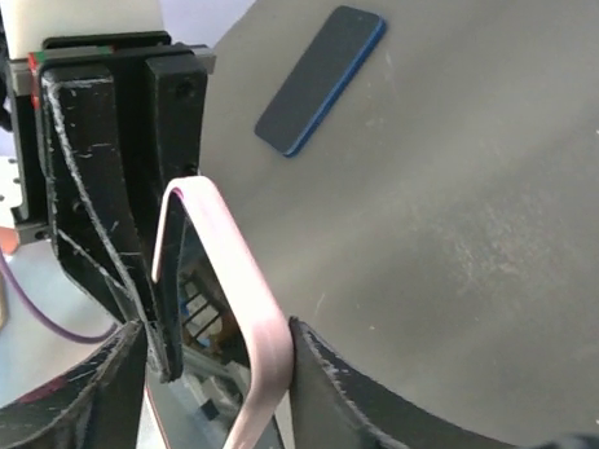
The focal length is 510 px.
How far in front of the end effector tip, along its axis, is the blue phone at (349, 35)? 0.377m
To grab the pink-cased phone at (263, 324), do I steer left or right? Right
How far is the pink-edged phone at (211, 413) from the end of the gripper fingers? 0.048m
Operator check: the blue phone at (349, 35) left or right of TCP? Right
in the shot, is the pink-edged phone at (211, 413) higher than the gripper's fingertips No
